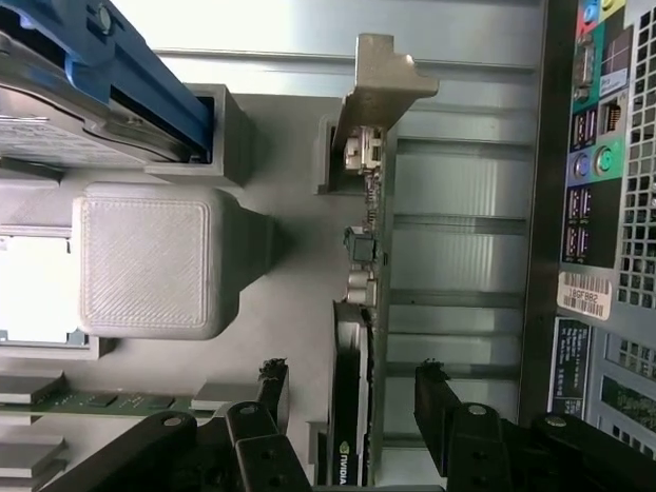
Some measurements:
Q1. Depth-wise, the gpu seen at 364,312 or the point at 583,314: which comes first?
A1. gpu seen at 364,312

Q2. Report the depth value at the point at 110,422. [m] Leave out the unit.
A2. 0.216

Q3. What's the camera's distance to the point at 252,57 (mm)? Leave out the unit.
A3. 217

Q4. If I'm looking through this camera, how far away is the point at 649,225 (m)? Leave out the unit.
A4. 0.150

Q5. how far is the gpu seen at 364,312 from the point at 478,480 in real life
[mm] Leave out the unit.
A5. 80

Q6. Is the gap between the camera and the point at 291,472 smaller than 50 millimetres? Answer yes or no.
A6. no

